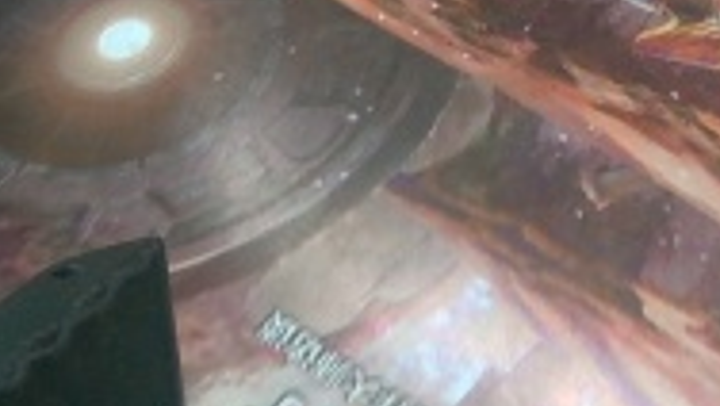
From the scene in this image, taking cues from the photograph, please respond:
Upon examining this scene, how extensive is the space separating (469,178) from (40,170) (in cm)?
6.3

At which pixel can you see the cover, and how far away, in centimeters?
[457, 143], 12.1 centimeters

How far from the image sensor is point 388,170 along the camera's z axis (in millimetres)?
121

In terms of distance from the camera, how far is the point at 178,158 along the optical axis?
0.128 m

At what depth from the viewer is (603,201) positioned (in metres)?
0.112

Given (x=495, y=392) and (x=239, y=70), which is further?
(x=239, y=70)

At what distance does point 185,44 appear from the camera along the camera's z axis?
0.458 feet

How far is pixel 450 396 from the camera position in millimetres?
102

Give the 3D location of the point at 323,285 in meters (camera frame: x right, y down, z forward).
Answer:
(-0.004, 0.011, 0.113)

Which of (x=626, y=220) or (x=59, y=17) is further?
(x=59, y=17)

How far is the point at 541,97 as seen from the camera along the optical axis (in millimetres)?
123

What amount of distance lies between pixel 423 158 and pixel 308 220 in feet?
0.061

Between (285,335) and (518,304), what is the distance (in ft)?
0.100

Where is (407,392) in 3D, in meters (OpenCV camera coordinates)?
(0.006, 0.024, 0.103)

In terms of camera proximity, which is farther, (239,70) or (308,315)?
(239,70)

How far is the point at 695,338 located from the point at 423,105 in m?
0.052

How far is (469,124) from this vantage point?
123mm

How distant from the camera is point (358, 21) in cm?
13.7
